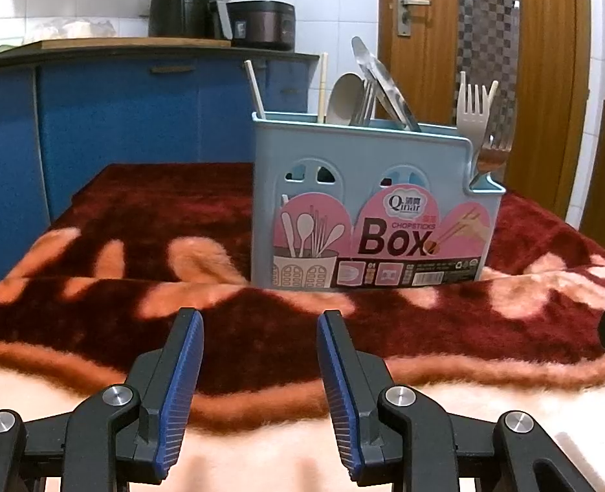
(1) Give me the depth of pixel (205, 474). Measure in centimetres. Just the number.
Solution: 14.0
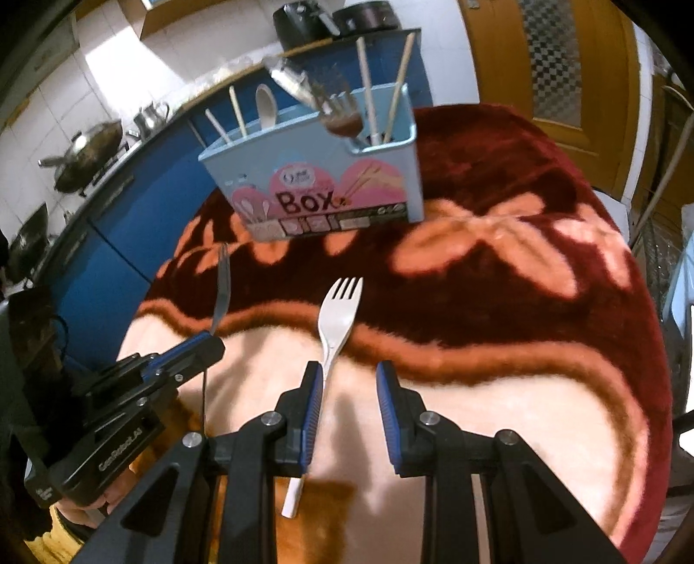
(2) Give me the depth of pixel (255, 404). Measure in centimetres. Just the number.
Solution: 16.5
